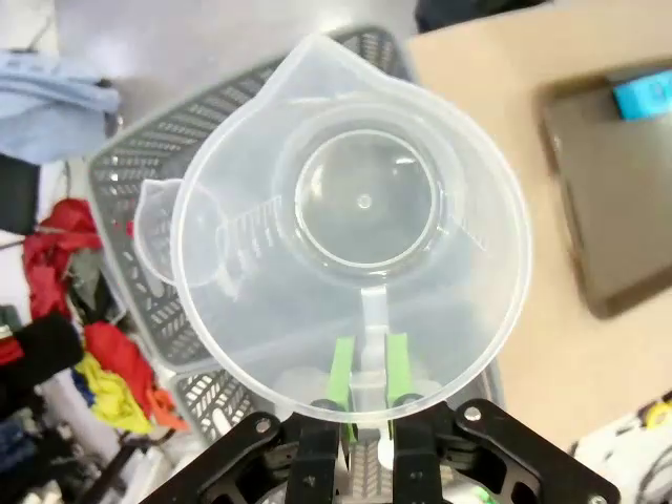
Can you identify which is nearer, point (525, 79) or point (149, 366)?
point (525, 79)

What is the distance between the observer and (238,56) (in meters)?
1.25

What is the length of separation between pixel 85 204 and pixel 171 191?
1.33m

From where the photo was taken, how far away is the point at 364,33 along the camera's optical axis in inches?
10.03

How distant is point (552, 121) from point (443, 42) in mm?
148

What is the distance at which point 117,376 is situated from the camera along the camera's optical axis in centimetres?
131.3

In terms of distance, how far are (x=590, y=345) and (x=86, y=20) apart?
6.995 ft

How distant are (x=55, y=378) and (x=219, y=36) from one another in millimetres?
1992

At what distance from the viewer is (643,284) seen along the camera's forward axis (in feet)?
1.25

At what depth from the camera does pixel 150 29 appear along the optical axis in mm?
1249

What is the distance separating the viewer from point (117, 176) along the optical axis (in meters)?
0.33

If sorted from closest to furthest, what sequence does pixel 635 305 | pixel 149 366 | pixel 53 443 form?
1. pixel 635 305
2. pixel 149 366
3. pixel 53 443

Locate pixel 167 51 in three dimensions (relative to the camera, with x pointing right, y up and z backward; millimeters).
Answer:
(-692, 828, -1267)

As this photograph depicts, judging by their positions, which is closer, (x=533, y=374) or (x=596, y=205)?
(x=596, y=205)

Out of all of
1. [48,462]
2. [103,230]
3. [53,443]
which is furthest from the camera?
[53,443]

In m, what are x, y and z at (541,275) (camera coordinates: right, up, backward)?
(0.237, -0.020, -0.407)

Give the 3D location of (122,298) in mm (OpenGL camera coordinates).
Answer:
(-872, -162, -1356)

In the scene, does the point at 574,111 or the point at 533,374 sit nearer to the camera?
the point at 574,111

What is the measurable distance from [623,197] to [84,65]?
158.2 centimetres

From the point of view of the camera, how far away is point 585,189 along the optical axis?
372 millimetres

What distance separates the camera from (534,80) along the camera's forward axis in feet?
1.16

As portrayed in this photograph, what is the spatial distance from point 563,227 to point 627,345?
0.21 metres

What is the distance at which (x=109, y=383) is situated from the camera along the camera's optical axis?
1292 millimetres
